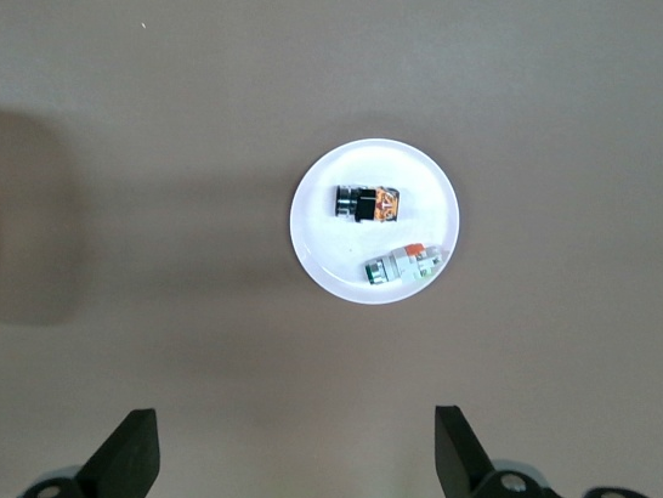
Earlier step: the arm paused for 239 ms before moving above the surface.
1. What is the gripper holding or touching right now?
Nothing
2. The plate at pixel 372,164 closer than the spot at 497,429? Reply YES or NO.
YES.
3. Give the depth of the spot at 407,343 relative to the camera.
57.0 cm or so.
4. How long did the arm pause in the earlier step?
239 ms
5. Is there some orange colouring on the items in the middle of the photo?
Yes, there is some orange on them.
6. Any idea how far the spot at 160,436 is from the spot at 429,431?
Around 35.0 cm, point to point.
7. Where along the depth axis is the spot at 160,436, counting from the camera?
That's 61.4 cm.
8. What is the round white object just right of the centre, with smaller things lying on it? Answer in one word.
Plate
